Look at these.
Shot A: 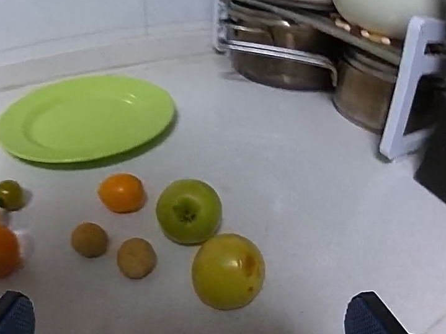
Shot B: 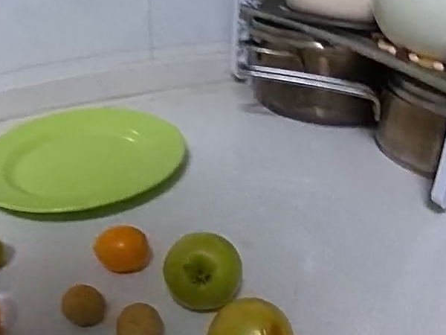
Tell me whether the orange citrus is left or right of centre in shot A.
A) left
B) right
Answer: A
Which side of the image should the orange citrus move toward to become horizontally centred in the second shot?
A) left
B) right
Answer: B
